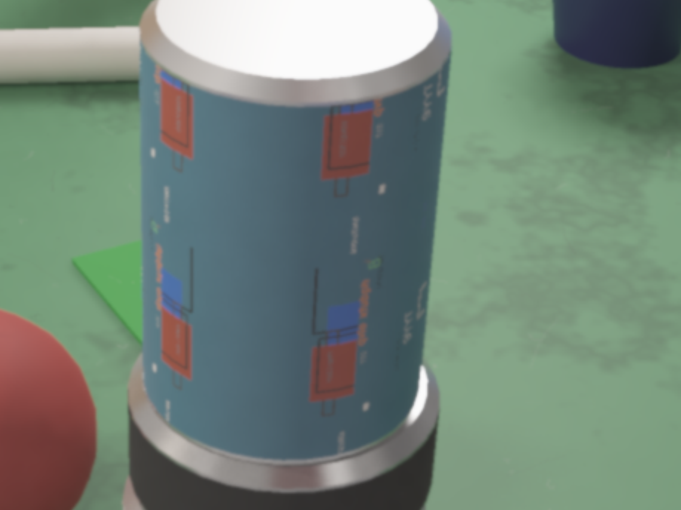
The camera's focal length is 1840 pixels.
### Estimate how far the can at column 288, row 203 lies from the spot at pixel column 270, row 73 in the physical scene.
3.1 cm

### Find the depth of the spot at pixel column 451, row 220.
77.3 cm

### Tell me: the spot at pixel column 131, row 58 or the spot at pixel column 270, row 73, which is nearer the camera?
the spot at pixel column 270, row 73

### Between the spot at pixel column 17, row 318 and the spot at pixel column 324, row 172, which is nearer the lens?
the spot at pixel column 324, row 172

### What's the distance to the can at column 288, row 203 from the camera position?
41.8 cm

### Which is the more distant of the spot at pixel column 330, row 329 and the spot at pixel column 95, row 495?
the spot at pixel column 95, row 495

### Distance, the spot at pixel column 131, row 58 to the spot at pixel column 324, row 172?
44.9 cm

